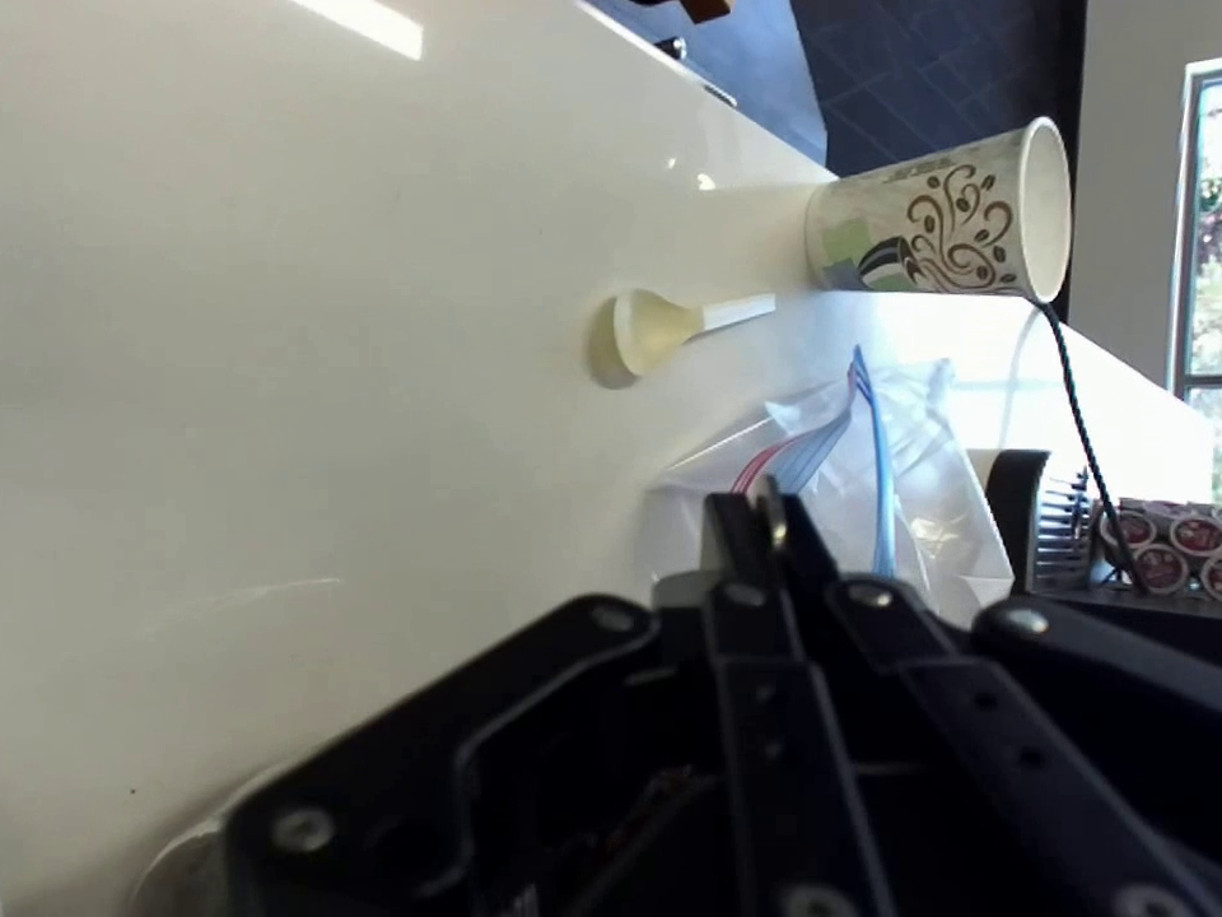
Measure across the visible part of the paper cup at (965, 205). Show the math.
Physical size: about 12.6 cm
Edges: (812, 197), (1070, 211)
Size in pixels = sqrt((1070 - 812)^2 + (211 - 197)^2) = 258 px
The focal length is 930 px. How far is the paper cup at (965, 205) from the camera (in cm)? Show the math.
Distance from the camera = focal length * physical size / size in pixels = 930 * 12.6 / 258 = 45.4 cm
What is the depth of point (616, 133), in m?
0.377
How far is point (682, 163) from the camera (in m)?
0.413
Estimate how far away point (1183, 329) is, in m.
3.718
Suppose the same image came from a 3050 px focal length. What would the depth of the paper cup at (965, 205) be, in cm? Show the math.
Distance from the camera = focal length * physical size / size in pixels = 3050 * 12.6 / 258 = 149.0 cm
